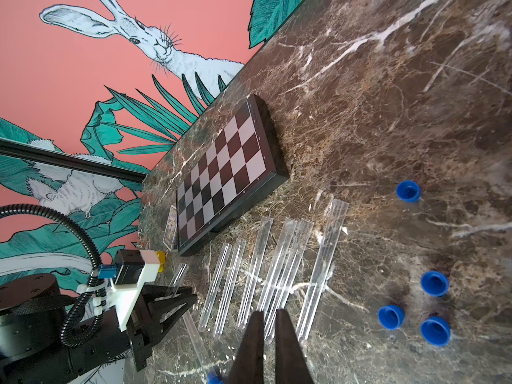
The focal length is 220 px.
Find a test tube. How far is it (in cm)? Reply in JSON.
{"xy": [225, 252], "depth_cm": 36.3}
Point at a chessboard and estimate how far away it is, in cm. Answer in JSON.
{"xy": [238, 172], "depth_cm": 32.6}
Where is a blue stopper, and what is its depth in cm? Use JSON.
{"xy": [434, 327], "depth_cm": 15.4}
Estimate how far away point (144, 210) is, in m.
0.729
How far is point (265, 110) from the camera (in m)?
0.333
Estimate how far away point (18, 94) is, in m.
0.482
